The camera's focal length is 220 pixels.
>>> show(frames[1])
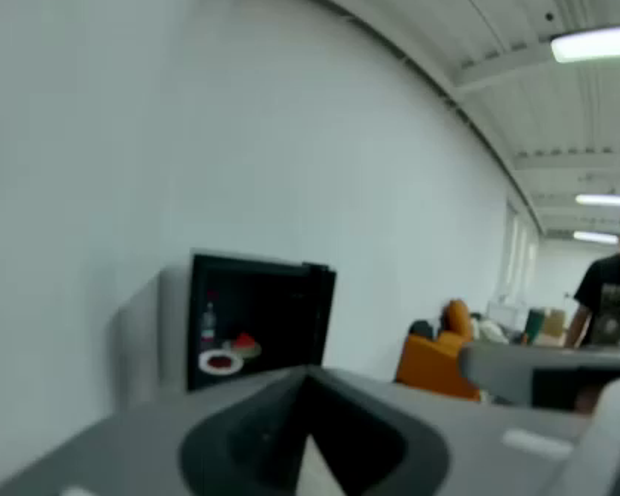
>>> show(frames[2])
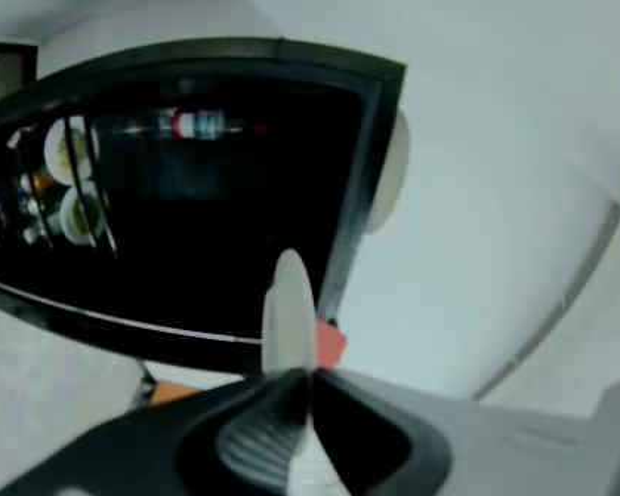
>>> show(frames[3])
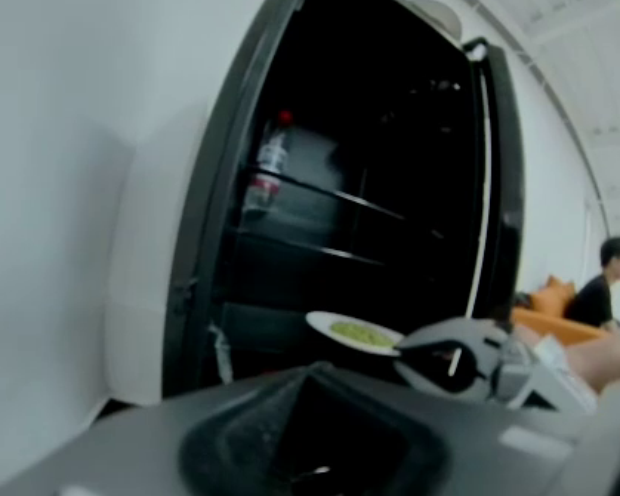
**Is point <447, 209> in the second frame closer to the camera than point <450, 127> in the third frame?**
No

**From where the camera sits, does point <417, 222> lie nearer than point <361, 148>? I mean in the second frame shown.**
No

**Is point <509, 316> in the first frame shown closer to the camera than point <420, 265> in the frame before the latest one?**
No

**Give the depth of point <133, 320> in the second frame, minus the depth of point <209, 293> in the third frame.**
11 cm

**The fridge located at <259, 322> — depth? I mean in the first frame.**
89 cm

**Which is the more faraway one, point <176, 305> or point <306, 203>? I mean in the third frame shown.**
Point <306, 203>

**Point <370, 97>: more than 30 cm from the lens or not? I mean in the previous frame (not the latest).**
No

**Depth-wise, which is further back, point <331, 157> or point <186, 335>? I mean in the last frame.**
Point <331, 157>

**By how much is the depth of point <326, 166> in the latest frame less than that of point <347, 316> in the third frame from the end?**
75 cm

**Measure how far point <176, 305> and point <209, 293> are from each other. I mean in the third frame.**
3 cm

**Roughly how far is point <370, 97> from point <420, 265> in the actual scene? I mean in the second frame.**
70 cm

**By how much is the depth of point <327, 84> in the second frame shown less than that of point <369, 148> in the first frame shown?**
112 cm

